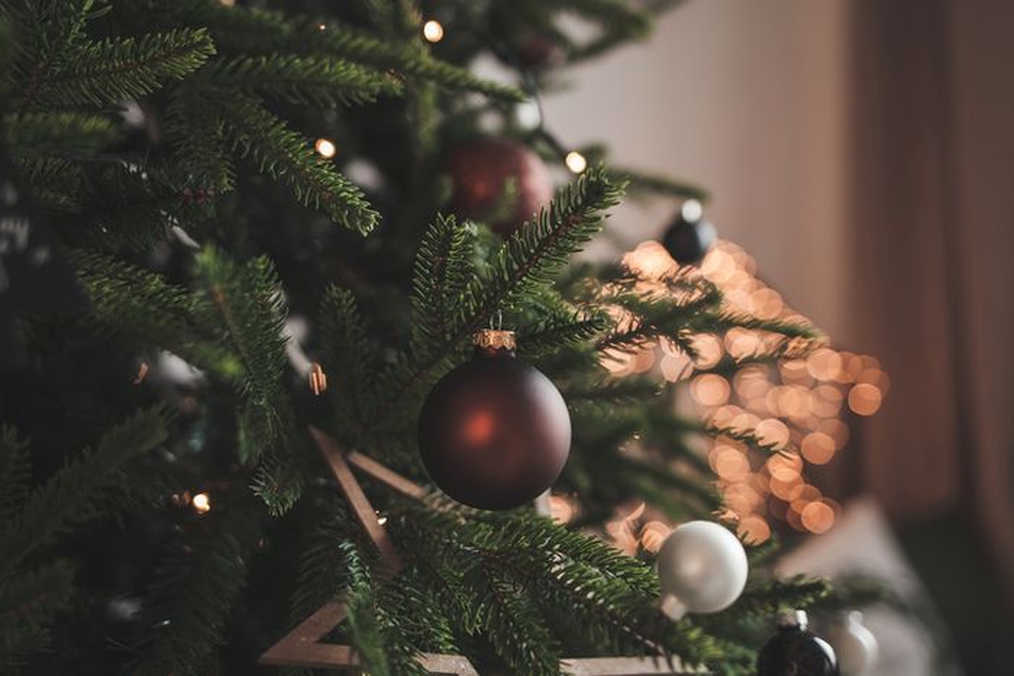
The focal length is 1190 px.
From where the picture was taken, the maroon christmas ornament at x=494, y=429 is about 478 millimeters away.
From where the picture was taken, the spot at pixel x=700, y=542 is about 504 millimeters away.
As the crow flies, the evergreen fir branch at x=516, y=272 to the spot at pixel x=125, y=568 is 295 millimeters.
